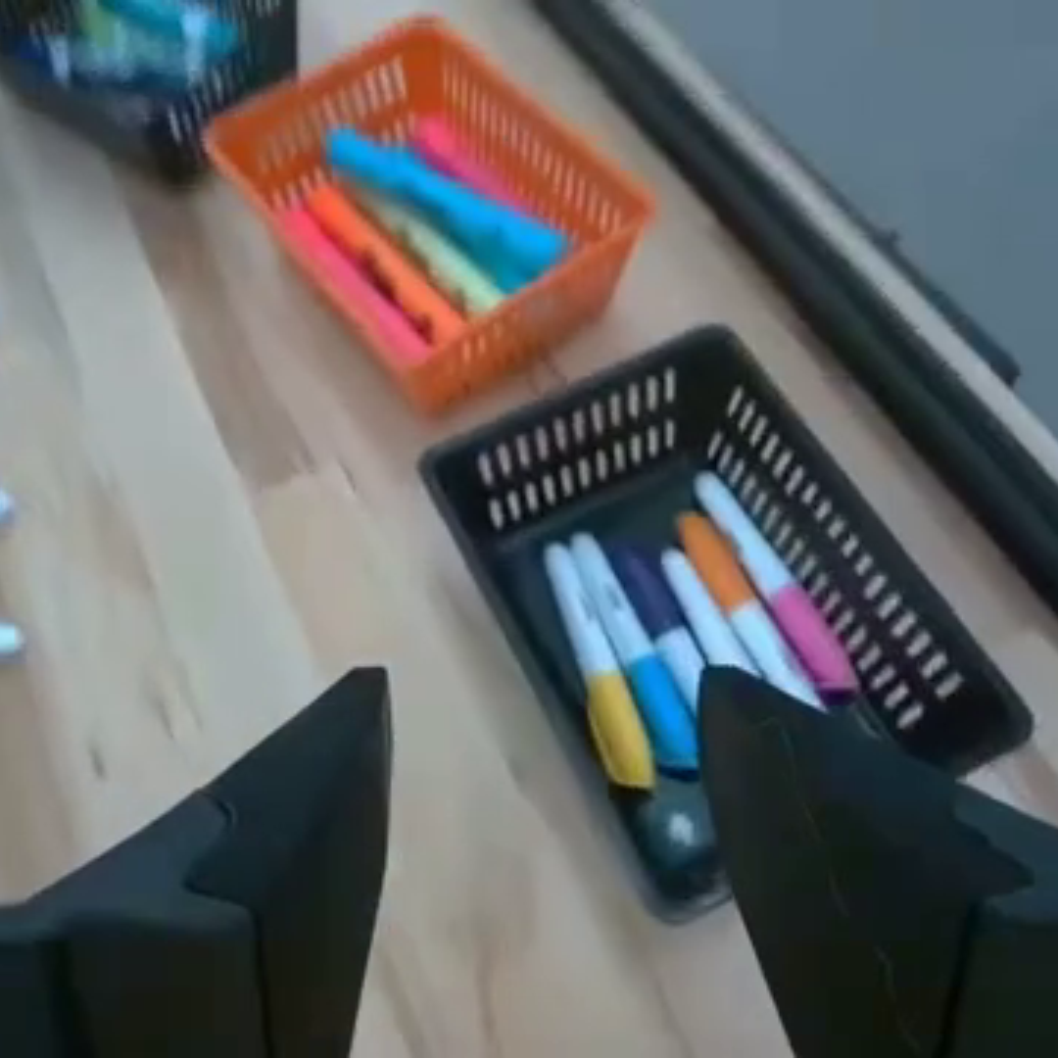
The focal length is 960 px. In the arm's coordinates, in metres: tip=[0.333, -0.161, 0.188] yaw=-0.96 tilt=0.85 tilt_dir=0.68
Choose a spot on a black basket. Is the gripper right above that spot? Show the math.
Black basket: pixel (730, 621)
Spot straight below the gripper: (540, 909)
Gap right in the image ≈ 0.065 m
Gap up in the image ≈ 0.085 m
Image right, in the arm's axes = (cos(yaw), sin(yaw)) = (cos(-0.96), sin(-0.96)) = (0.574, -0.819)
Image up, in the arm's axes = (-sin(yaw), cos(yaw)) = (0.819, 0.574)
Move = gap right × image right + gap up × image up = 0.065 × (0.574, -0.819) + 0.085 × (0.819, 0.574) = (0.107, -0.004) m
New position = tip + move = (0.333, -0.161) + (0.107, -0.004) = (0.440, -0.165) m
Length of the move = √(0.107² + (-0.004)²) = 0.107 m
Lined up (within 0.02 m)? 0.107 ≥ 0.02, so no
